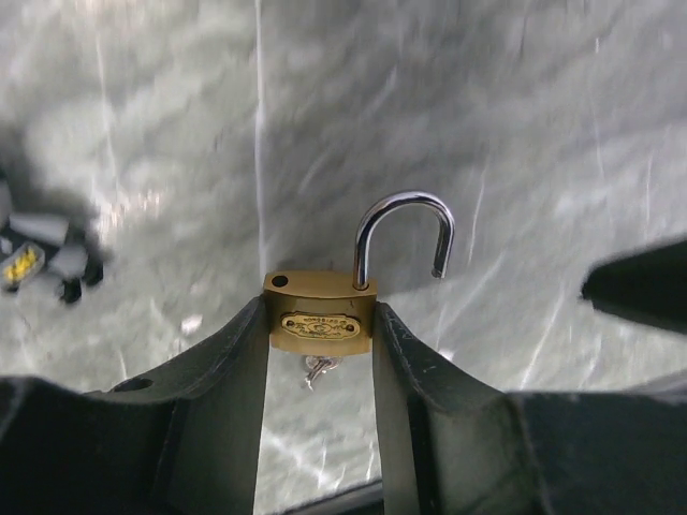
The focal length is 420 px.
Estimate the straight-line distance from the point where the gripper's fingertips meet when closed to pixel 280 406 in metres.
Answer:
0.061

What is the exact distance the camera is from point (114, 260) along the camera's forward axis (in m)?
0.135

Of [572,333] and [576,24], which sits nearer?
[576,24]

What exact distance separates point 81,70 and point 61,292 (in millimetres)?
65

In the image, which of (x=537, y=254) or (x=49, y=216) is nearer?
(x=49, y=216)

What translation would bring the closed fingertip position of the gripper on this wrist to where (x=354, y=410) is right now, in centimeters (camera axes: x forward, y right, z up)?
(4.4, 1.2, -5.1)

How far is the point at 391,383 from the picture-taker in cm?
8.9

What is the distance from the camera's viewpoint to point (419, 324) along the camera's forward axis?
0.566ft

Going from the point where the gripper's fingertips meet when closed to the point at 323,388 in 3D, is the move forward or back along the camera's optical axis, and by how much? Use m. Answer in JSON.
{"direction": "forward", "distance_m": 0.033}

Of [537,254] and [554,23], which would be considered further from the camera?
[537,254]

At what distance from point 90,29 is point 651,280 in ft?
0.479

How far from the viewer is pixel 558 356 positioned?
20.0 centimetres

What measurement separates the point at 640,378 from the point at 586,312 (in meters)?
0.071

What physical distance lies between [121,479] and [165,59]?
100 millimetres

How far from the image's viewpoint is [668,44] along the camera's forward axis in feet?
0.429

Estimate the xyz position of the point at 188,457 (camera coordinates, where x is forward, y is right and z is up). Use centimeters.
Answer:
(6.2, -2.3, -2.9)

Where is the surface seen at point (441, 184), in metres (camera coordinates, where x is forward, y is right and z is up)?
(0.142, 0.034, 0.026)

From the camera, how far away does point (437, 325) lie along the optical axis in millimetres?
175

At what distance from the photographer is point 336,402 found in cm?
18.8

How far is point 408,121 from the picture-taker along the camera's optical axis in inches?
5.07

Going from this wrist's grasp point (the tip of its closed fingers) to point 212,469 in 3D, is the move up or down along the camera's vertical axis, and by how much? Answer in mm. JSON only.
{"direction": "down", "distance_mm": 19}

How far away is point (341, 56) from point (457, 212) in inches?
2.59

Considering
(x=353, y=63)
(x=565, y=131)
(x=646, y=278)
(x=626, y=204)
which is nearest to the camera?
(x=646, y=278)

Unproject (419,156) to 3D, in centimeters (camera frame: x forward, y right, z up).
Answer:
(13.5, 2.5, 3.3)

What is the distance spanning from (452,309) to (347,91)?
96 mm

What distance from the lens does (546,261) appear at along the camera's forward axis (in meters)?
0.167

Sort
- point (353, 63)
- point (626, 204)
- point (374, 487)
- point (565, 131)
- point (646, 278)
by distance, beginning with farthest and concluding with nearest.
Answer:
point (374, 487)
point (626, 204)
point (565, 131)
point (353, 63)
point (646, 278)
